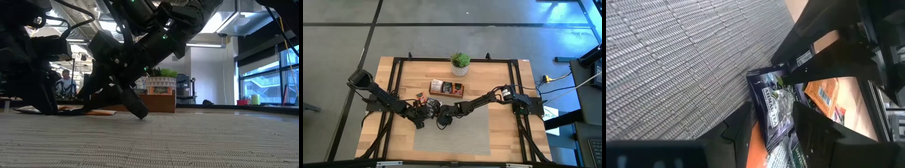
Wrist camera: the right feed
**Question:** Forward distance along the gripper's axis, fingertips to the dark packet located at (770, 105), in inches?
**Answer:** 0.6

